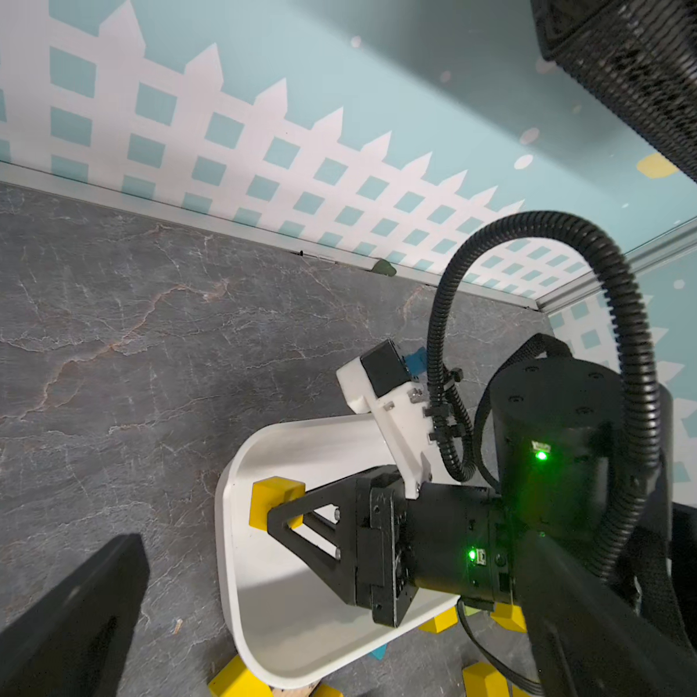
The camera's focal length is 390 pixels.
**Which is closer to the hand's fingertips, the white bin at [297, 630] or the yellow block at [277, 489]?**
yellow block

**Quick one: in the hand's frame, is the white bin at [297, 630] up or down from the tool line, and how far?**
down by 25.7 cm

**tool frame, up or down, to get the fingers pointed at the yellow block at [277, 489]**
down

